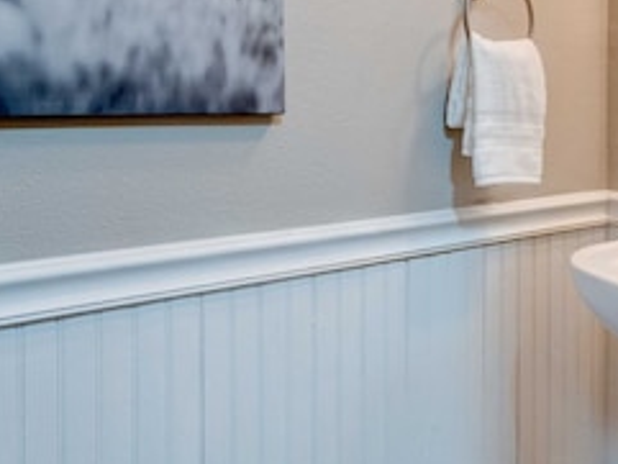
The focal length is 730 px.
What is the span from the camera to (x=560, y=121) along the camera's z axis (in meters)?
1.46

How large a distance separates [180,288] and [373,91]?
17.3 inches

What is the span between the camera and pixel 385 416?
51.5 inches

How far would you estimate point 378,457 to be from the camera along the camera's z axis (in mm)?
1312

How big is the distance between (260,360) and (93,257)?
0.31 m

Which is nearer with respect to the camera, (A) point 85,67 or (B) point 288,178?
(A) point 85,67

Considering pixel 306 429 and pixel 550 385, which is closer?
pixel 306 429

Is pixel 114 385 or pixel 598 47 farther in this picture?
pixel 598 47

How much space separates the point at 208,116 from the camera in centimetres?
105

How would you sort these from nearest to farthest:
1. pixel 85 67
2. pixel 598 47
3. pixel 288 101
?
1. pixel 85 67
2. pixel 288 101
3. pixel 598 47

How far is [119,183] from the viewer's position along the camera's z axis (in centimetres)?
102

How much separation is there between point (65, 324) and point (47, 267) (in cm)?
8

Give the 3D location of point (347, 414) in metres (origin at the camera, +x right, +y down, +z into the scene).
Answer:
(0.07, 0.29, 1.27)

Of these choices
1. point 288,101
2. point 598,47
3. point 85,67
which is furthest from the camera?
point 598,47

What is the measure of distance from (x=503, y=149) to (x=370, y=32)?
317 millimetres

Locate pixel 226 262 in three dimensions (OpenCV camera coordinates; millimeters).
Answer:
(-114, 38, 1110)

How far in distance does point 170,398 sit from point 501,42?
819 millimetres

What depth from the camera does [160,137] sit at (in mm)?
1031

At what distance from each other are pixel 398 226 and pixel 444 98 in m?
0.25

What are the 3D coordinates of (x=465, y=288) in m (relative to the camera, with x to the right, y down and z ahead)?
(0.30, 0.10, 1.38)

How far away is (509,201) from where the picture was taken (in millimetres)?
1417

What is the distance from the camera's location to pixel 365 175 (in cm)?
122

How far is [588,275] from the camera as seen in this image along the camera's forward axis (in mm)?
1110
